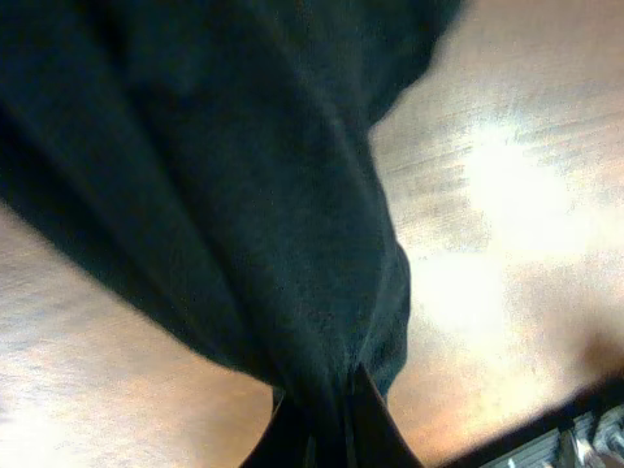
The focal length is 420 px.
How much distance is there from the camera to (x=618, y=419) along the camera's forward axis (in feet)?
1.483

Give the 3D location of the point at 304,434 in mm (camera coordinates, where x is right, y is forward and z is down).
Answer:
(-1, 64, 30)

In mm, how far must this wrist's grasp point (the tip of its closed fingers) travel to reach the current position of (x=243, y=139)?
137

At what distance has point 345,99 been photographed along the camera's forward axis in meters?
0.214

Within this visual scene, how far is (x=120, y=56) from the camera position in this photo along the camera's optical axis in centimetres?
18.4

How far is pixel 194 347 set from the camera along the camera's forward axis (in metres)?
0.257

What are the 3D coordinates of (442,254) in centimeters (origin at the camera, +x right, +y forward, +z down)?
(9.3, 29.4, 1.4)

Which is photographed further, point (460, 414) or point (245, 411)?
point (460, 414)

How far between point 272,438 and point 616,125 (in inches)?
13.27

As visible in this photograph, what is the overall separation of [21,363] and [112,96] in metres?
0.154

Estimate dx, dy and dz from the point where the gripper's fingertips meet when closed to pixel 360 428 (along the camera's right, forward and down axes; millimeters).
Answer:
(3, -31, -4)

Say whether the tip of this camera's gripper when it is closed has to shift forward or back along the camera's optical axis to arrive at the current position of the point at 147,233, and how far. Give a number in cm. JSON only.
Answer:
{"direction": "forward", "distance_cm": 11.6}

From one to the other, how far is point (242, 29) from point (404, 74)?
0.295 feet

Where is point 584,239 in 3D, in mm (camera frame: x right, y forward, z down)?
(227, 336, 5)

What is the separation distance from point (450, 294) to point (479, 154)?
11.0 cm

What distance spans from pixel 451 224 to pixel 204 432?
22.6 cm

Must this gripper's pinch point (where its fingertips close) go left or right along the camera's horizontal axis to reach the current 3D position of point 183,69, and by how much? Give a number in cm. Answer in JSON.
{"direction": "left", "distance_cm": 6.1}

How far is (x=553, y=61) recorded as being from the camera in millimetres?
249

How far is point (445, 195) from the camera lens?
270 millimetres

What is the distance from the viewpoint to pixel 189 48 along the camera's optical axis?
7.35 inches

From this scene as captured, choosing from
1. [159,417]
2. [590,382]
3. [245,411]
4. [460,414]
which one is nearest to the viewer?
[159,417]

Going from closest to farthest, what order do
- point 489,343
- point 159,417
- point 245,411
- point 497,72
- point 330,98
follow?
1. point 330,98
2. point 497,72
3. point 159,417
4. point 245,411
5. point 489,343

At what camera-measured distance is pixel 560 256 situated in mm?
336

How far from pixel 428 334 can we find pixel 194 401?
17.9 cm

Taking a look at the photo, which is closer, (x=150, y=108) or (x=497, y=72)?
(x=150, y=108)

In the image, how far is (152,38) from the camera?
182mm
